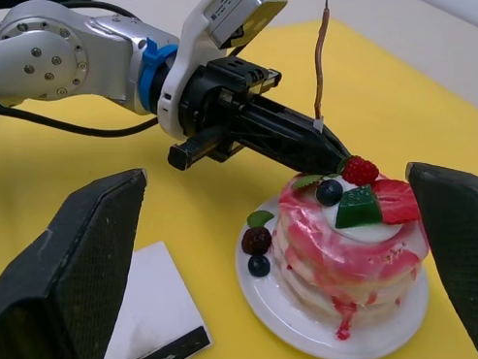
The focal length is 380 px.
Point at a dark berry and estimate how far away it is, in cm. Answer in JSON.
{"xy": [258, 239], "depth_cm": 25.0}
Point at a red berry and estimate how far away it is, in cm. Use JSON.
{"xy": [361, 173], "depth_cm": 21.4}
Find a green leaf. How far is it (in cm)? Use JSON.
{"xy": [258, 217], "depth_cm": 27.0}
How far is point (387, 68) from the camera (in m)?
0.495
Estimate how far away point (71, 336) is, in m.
0.061
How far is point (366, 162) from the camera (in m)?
0.217
